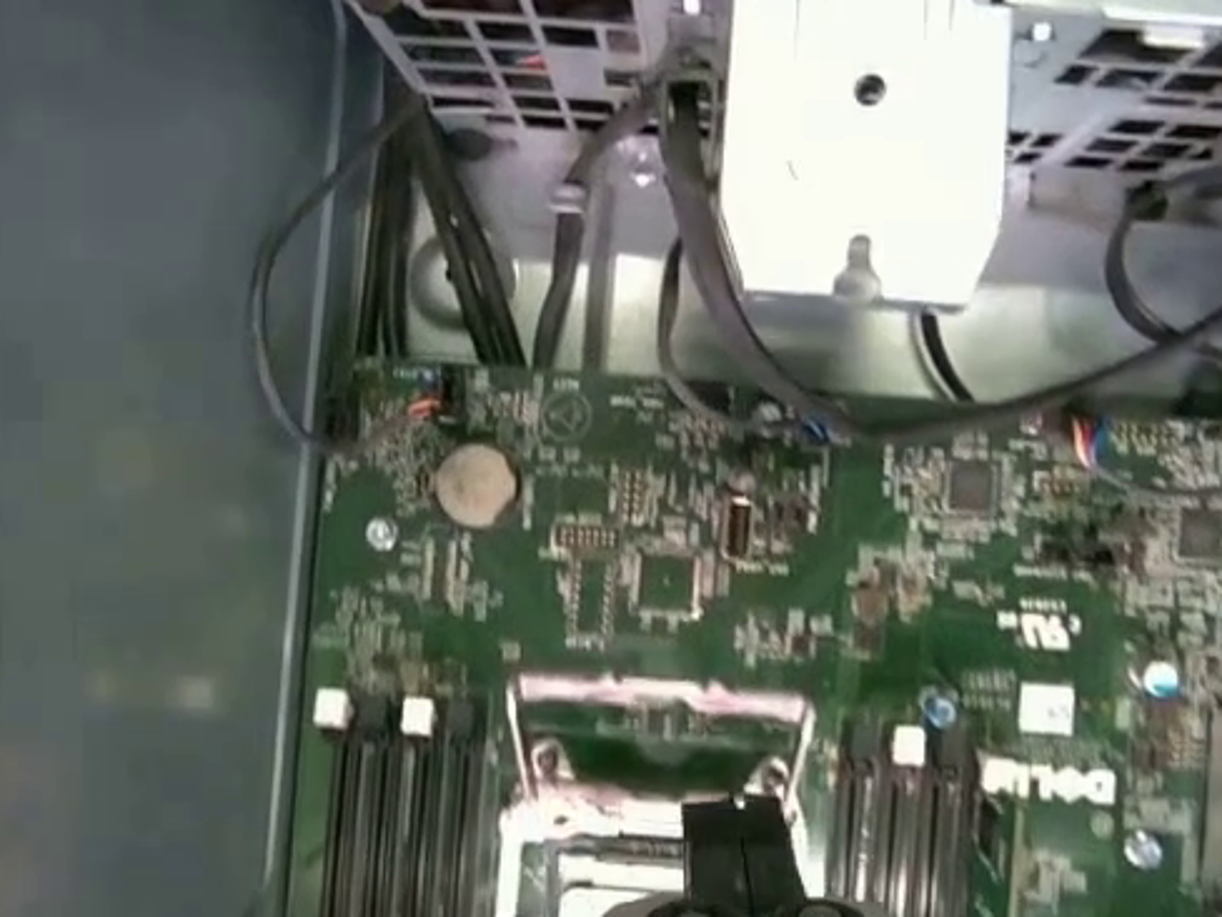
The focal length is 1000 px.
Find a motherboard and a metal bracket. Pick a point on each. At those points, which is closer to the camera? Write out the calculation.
Motherboard: at (1160, 732), depth ~ 24.4 cm
Metal bracket: at (870, 58), depth ~ 16.8 cm
Compare the depths: 16.8 < 24.4
Answer: metal bracket
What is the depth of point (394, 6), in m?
0.187
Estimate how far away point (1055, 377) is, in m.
0.261
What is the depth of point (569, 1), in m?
0.183
